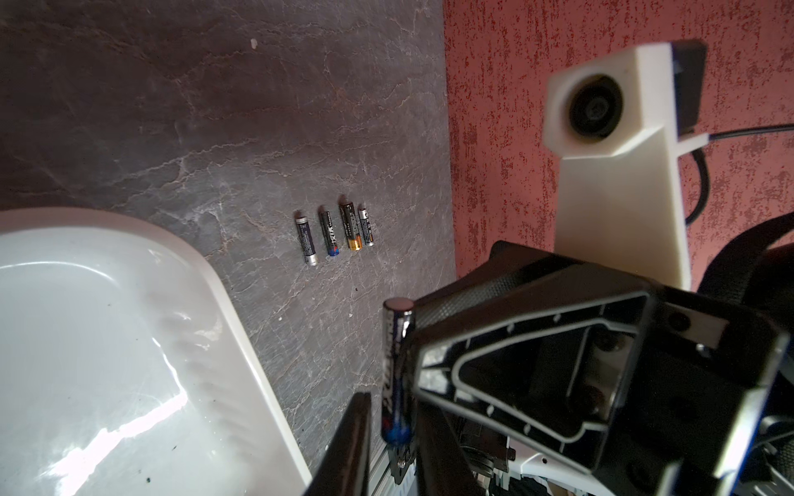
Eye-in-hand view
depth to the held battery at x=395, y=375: 3 inches.
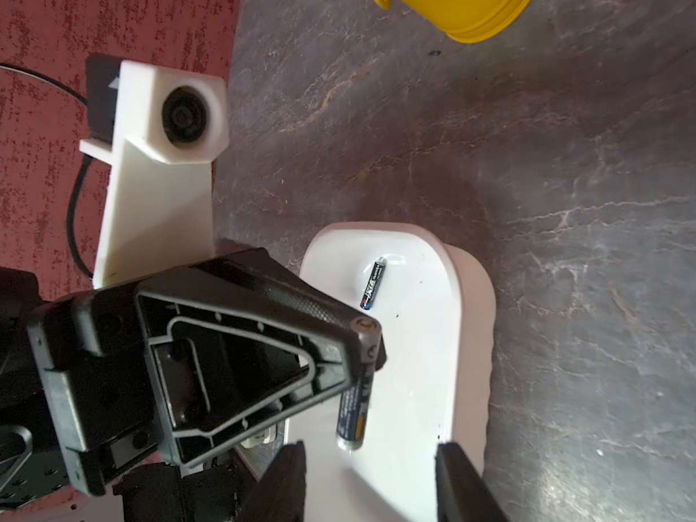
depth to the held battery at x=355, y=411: 5 inches.
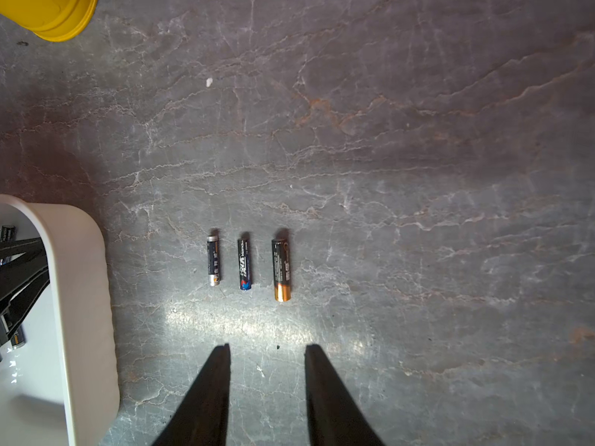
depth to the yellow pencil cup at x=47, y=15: 8 inches.
